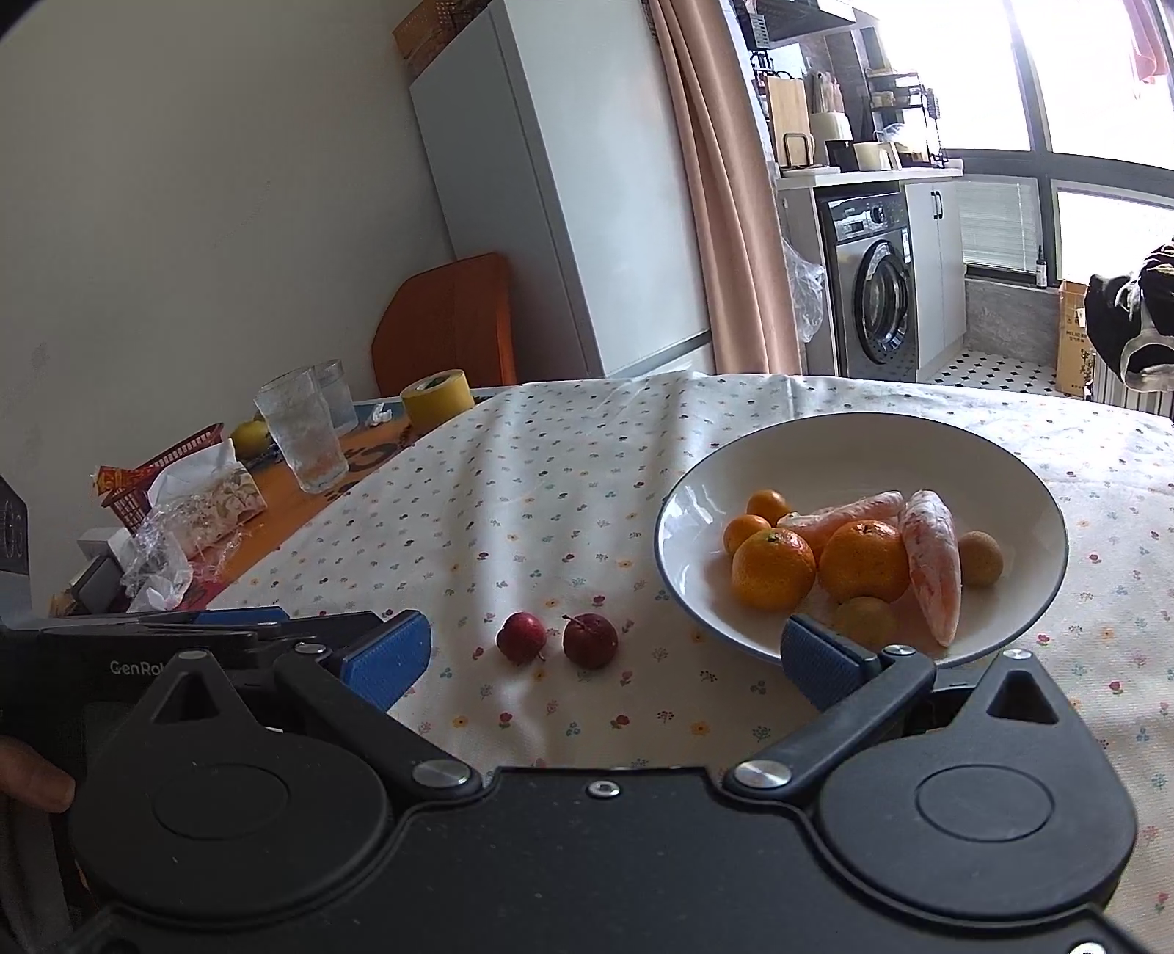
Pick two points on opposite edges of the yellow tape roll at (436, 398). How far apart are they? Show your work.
Real size: about 7.7 cm
Edge pixels: (407, 414), (467, 384)
Size in the image = sqrt((467 - 407)^2 + (414 - 384)^2) = 67 px
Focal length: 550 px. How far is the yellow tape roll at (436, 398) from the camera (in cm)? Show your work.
Depth = focal length * real size / size in the image = 550 * 7.7 / 67 = 63.2 cm
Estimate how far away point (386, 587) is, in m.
0.340
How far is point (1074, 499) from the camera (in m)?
0.240
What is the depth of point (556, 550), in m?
0.338
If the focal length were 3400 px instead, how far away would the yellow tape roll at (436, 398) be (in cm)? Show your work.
Depth = focal length * real size / size in the image = 3400 * 7.7 / 67 = 390.7 cm
